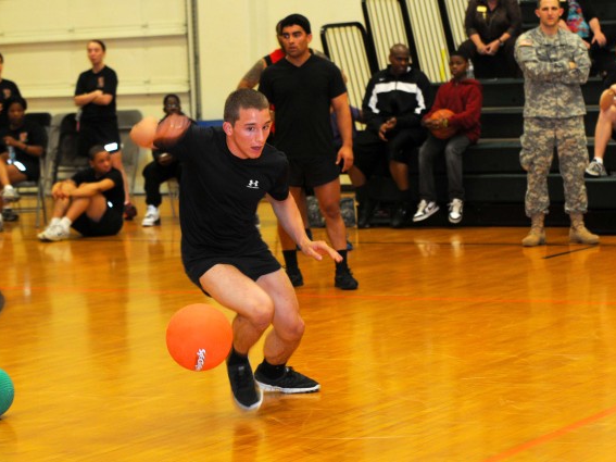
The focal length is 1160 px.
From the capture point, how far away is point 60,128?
1672cm

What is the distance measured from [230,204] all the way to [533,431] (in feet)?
5.51

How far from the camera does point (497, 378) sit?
18.5ft

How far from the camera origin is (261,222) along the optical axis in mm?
14329

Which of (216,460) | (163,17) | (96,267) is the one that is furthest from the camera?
(163,17)

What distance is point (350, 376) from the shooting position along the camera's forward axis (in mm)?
5808

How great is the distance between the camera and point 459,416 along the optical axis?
4.95 m

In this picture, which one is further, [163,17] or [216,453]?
[163,17]

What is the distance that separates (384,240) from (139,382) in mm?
6192

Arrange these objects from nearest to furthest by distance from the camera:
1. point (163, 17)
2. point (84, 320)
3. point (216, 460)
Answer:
point (216, 460)
point (84, 320)
point (163, 17)

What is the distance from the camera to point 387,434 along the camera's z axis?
4716 millimetres

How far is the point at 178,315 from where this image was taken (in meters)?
4.95

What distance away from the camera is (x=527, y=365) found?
232 inches

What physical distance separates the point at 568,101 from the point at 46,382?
5.89 meters

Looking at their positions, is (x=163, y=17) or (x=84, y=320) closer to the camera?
(x=84, y=320)

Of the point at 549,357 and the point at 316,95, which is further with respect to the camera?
the point at 316,95

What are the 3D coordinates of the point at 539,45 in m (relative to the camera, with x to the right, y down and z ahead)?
(1.99, -1.60, 9.99)

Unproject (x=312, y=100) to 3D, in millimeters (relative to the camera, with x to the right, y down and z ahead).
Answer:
(32, -963, 8572)

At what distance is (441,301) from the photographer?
7.98 metres

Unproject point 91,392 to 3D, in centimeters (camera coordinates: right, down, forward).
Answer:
(-104, 78, 559)

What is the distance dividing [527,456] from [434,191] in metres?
8.33

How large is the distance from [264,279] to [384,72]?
7.94m

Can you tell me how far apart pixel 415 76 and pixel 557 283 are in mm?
4839
